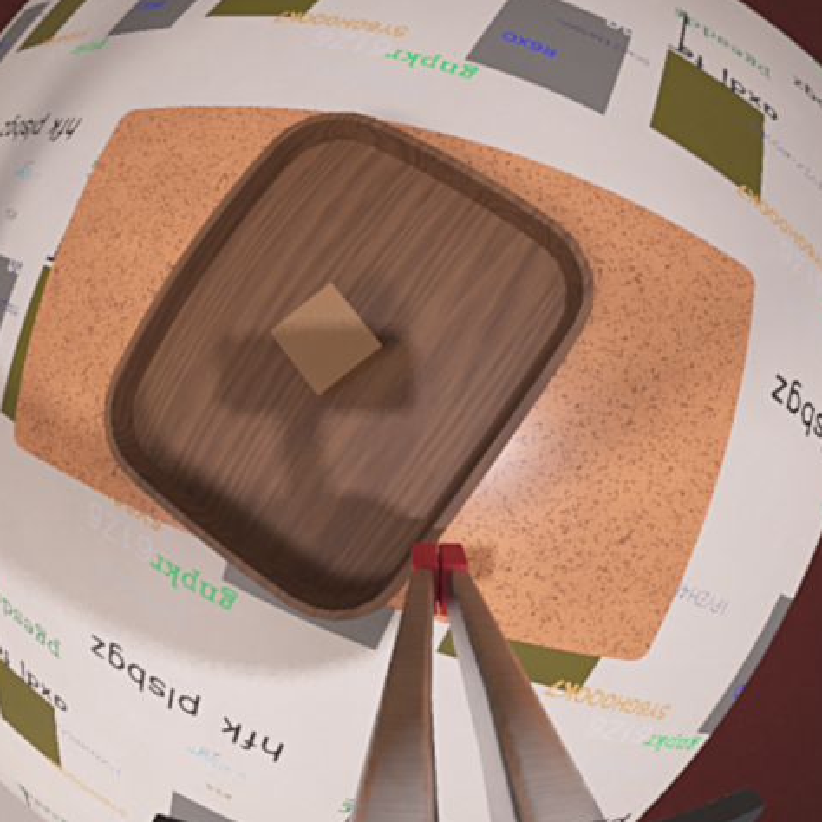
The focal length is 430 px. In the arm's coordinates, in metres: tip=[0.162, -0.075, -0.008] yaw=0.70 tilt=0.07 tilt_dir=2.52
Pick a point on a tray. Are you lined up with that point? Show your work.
Tray: pixel (397, 424)
Spot straight below the gripper: (433, 535)
Offset right in the image ≈ -0.017 m
Offset up in the image ≈ 0.052 m
Image right, in the arm's axes = (cos(yaw), sin(yaw)) = (cos(0.70), sin(0.70)) = (0.765, 0.644)
Image up, in the arm's axes = (-sin(yaw), cos(yaw)) = (-0.644, 0.765)
Move = offset right · image right + offset up · image up = -0.017 · (0.765, 0.644) + 0.052 · (-0.644, 0.765) = (-0.046, 0.029) m
Goal = tip + move = (0.162, -0.075) + (-0.046, 0.029) = (0.116, -0.046) m
Distance to move = √((-0.046)² + 0.029²) = 0.054 m
Lined up (within 0.02 m)? 0.054 ≥ 0.02, so no
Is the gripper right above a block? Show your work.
Block: pixel (328, 342)
Spot straight below the gripper: (433, 535)
Offset right in the image ≈ -0.045 m
Offset up in the image ≈ 0.085 m
Image right, in the arm's axes = (cos(yaw), sin(yaw)) = (cos(0.70), sin(0.70)) = (0.765, 0.644)
Image up, in the arm's axes = (-sin(yaw), cos(yaw)) = (-0.644, 0.765)
Move = offset right · image right + offset up · image up = -0.045 · (0.765, 0.644) + 0.085 · (-0.644, 0.765) = (-0.089, 0.036) m
Goal = tip + move = (0.162, -0.075) + (-0.089, 0.036) = (0.073, -0.039) m
Distance to move = √((-0.089)² + 0.036²) = 0.096 m
Lined up (within 0.02 m)? 0.096 ≥ 0.02, so no
